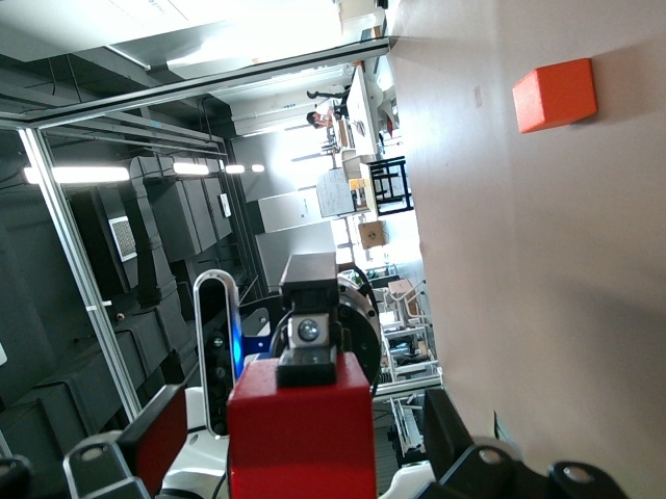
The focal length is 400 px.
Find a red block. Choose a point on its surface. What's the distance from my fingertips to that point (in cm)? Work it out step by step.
Where the fingertips would meet: at (309, 397), depth ≈ 16.4 cm
Red block: at (556, 96), depth ≈ 35.3 cm
Ahead = object depth − fingertip depth = 35.3 − 16.4 = 18.9 cm
Right of the fingertips ≈ 20.6 cm
Down from the fingertips ≈ -19.7 cm
Straight-line distance = √(ahead² + right² + down²) = √(18.9² + 20.6² + (-19.7)²) = 34.2 cm
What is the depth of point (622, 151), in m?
0.331
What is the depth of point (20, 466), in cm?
10.2
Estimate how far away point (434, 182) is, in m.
0.984
